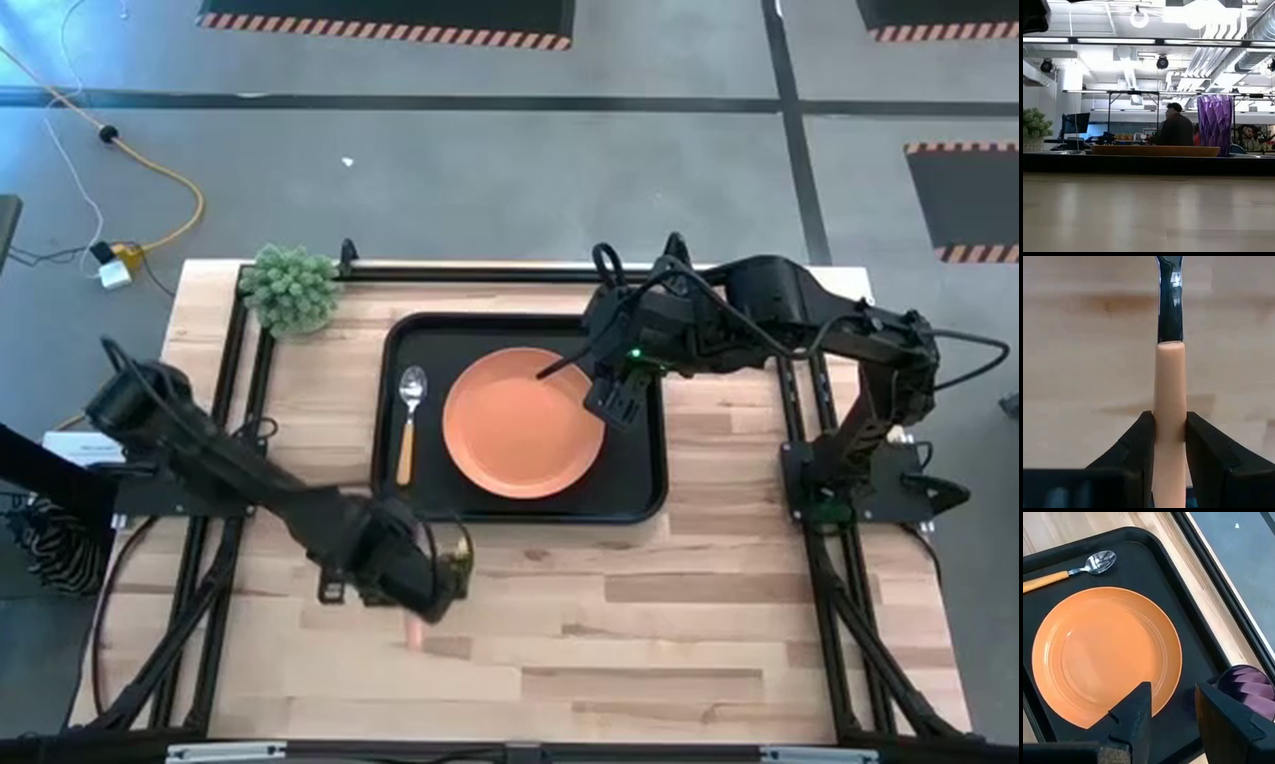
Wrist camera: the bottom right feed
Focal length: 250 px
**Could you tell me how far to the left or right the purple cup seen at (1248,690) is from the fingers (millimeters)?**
For the purple cup seen at (1248,690): 121 mm to the right.

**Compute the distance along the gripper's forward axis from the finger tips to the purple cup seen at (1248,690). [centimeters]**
20.3 cm.

